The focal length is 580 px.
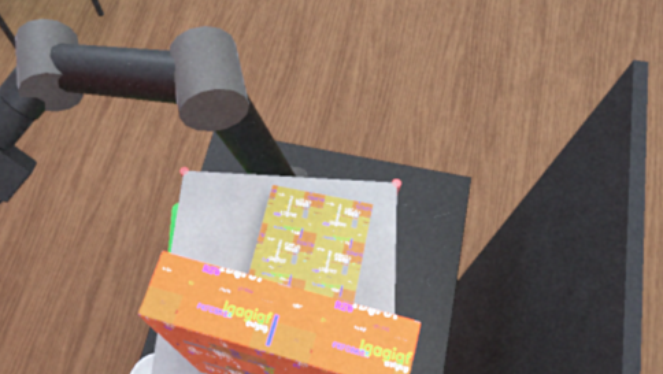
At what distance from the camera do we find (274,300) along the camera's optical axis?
1.413 ft

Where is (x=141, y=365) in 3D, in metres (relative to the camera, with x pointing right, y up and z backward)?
(-0.345, -0.323, -1.014)

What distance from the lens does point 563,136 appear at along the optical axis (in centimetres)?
237.9

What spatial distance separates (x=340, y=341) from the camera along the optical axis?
419 millimetres

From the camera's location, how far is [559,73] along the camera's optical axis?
8.243ft

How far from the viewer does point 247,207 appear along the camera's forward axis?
0.765 meters

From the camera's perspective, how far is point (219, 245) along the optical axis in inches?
29.12

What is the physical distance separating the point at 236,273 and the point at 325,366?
97mm

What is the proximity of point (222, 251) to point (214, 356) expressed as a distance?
0.778 ft

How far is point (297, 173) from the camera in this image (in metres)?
1.062

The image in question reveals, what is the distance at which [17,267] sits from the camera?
2046mm

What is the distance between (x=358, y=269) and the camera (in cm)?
70.3

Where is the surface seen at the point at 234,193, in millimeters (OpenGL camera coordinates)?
(-129, -9, -774)

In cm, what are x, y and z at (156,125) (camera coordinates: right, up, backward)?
(-70.6, 24.8, -234.0)
